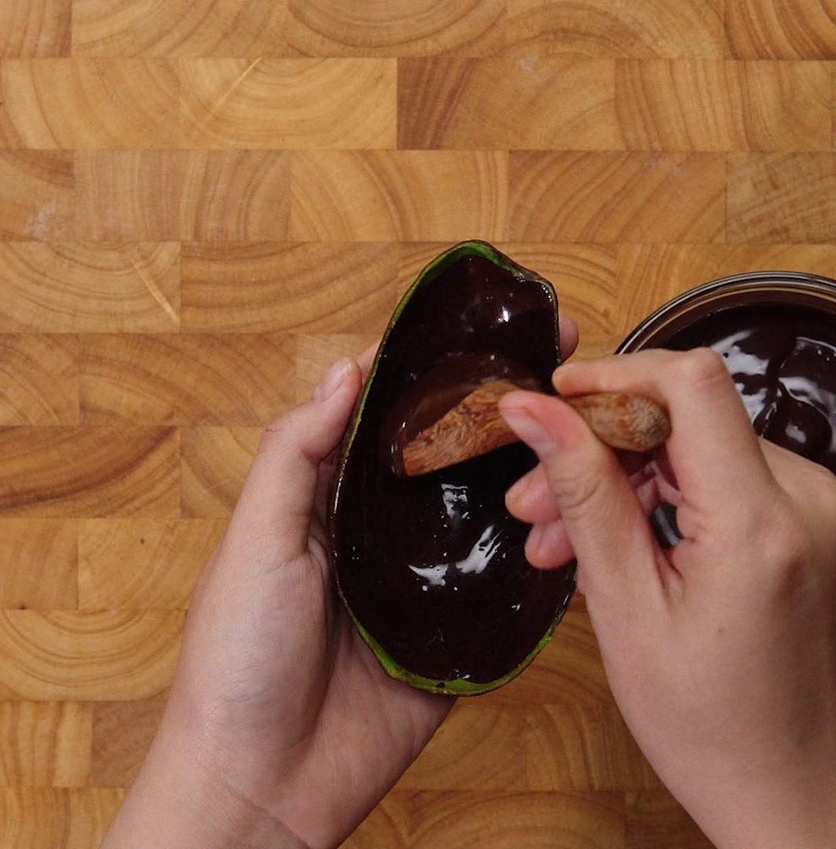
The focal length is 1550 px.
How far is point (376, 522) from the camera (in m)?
0.450
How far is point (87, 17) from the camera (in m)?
0.510
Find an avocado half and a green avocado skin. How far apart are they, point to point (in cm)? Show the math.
Avocado half: pixel (451, 516), depth ~ 45.9 cm
Green avocado skin: pixel (340, 478), depth ~ 43.2 cm
Offset in the image plane ~ 3.4 cm
Depth offset = 45.9 - 43.2 = 2.7 cm
Total distance = sqrt(offset in the image plane**2 + depth offset**2) = sqrt(3.4**2 + 2.7**2) = 4.3 cm
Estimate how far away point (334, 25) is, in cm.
50.8
